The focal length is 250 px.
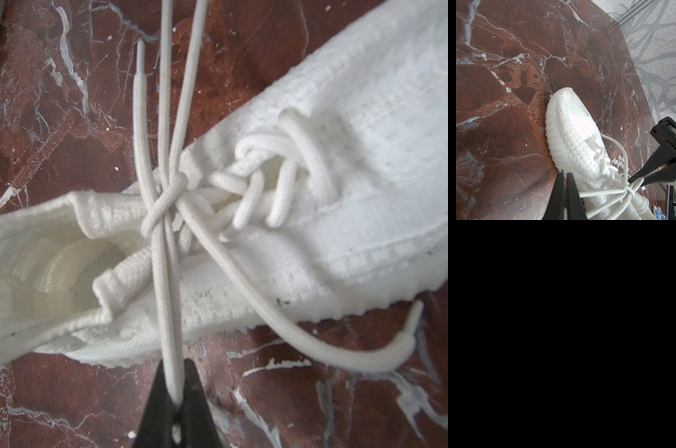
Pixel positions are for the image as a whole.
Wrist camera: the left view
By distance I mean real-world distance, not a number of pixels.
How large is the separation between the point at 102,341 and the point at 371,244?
0.111 m

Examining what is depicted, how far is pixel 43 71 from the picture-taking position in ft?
0.658

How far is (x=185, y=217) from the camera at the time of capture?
0.252ft

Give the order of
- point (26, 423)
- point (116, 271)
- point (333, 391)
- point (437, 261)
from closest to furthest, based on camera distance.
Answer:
point (116, 271) → point (437, 261) → point (333, 391) → point (26, 423)

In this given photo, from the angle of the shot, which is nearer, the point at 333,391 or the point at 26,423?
the point at 333,391

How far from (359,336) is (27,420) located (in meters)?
0.231

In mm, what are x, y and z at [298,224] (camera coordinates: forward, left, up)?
(94, -24, 0)

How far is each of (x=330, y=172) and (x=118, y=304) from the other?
76 mm

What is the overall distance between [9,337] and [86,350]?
0.143 ft

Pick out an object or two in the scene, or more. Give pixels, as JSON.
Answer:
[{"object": "thin white laces", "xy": [165, 202]}]

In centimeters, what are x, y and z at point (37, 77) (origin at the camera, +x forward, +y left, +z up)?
(20.3, 17.1, 12.7)

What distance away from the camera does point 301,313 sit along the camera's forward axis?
103mm

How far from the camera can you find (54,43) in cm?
20.0

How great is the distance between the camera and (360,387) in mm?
116

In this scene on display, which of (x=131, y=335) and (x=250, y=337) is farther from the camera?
(x=250, y=337)

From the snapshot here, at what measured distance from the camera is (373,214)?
0.091m

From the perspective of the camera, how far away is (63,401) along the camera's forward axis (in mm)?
158

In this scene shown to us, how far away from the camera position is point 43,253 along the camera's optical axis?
9.3 cm
